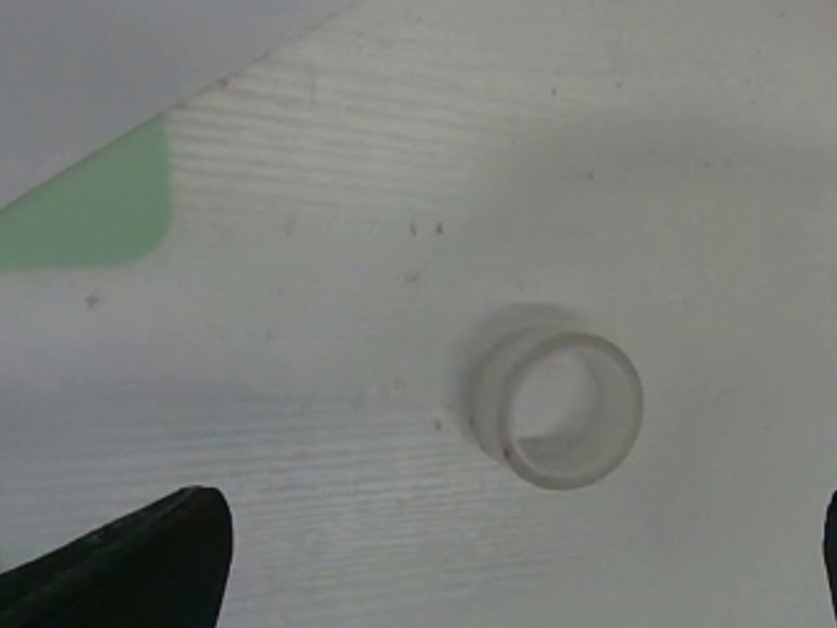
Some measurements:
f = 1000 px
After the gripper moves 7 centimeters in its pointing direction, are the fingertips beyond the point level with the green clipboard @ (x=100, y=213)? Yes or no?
No.
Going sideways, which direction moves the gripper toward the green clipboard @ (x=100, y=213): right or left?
left
